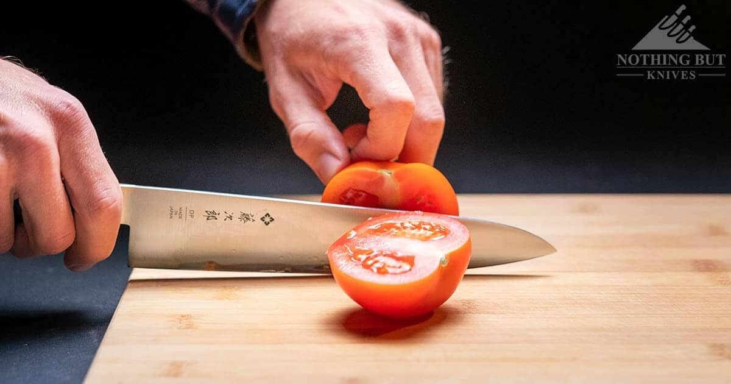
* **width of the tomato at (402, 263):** 6.5 centimeters
